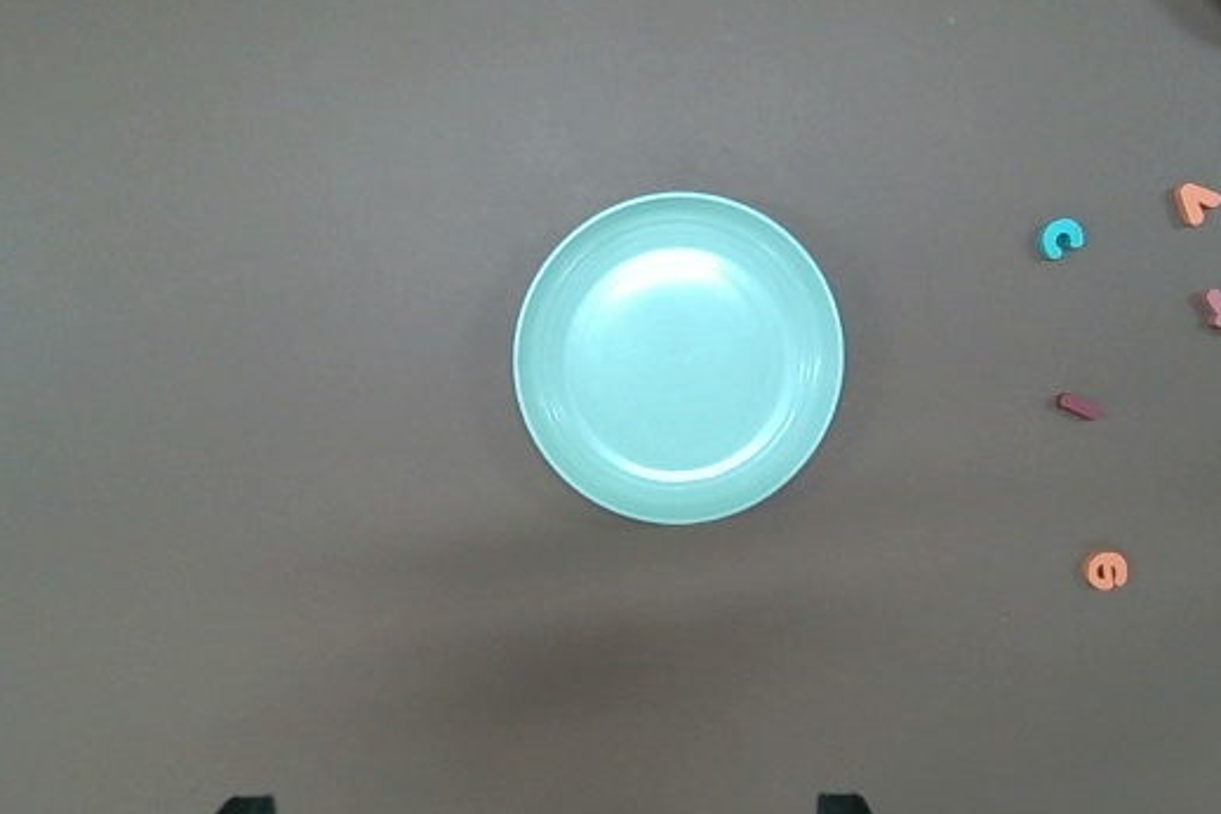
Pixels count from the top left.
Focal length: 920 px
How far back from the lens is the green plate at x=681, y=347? Around 0.564 meters
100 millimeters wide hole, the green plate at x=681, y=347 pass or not Nope
